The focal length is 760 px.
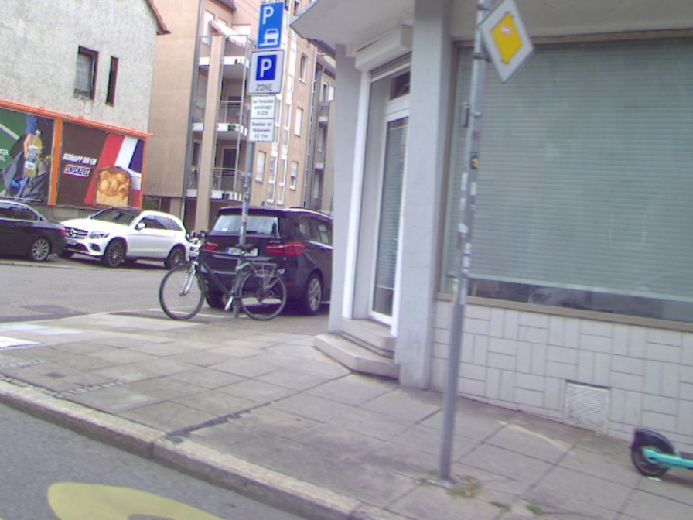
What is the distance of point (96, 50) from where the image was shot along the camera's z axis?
955 inches

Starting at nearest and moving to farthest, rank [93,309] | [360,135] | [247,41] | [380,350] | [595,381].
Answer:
1. [595,381]
2. [380,350]
3. [360,135]
4. [93,309]
5. [247,41]

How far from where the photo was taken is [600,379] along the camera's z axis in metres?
5.98

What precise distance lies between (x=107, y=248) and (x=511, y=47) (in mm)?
16988

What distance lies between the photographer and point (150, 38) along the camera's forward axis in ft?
86.1

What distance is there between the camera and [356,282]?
8126 millimetres

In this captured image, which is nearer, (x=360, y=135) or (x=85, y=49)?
(x=360, y=135)

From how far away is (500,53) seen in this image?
4567mm

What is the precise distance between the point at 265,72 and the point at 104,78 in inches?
638

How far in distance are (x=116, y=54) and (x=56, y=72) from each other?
2.55 m

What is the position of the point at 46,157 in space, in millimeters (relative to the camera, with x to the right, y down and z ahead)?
(-9137, -2994, 22834)

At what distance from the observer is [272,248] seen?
11.1 m

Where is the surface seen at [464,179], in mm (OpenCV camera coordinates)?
(1010, -671, 6582)

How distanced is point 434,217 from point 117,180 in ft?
68.4

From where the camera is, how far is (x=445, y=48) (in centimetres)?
644

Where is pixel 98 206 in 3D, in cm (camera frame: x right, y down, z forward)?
(-816, -171, 2484)

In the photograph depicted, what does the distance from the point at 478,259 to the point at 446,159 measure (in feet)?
2.89

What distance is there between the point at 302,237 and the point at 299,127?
28422 mm

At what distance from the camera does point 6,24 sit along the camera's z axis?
21330 mm

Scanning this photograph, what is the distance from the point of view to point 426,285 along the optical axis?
21.6ft

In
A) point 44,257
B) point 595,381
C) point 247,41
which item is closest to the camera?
point 595,381

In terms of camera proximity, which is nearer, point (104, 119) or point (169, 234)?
point (169, 234)

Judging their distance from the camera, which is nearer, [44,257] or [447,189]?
[447,189]
